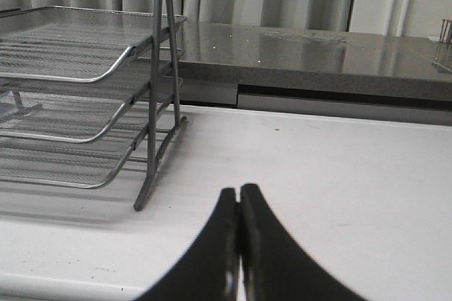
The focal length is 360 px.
<question>What is the projected distance from the fingertips to the rack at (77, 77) along the approach direction in centimetres? Round it. Use a full sentence.</question>
<answer>Measured along the approach axis, the fingertips are short of the rack by 26 cm.</answer>
<question>On which side, left or right, of the fingers is the rack? Use a full sentence.</question>
<answer>To reach the rack, the hand has to go left.</answer>
